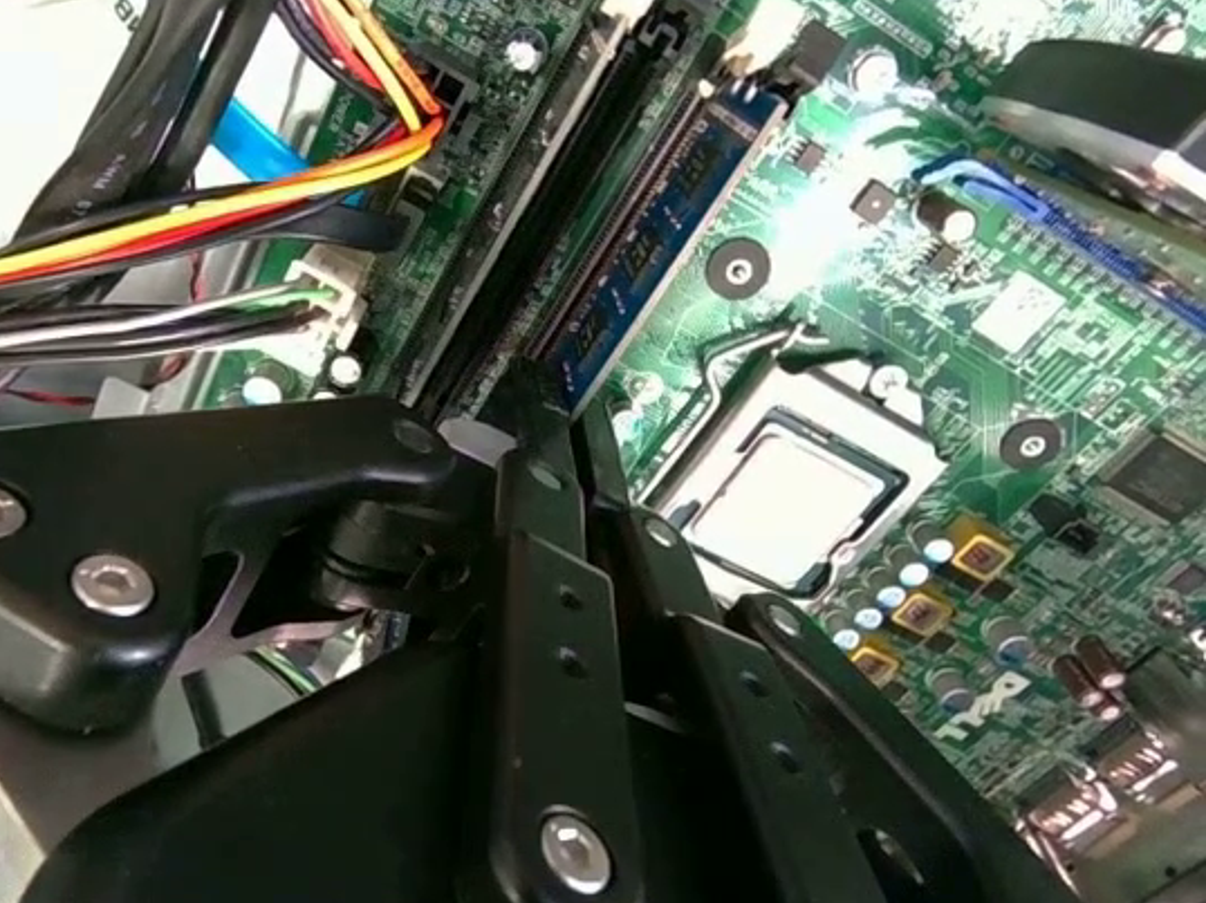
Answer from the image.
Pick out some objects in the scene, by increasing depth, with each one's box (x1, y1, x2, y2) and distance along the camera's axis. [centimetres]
blue cable: [213, 101, 307, 181]; 12.4 cm
blue RAM stick: [545, 87, 789, 412]; 14.4 cm

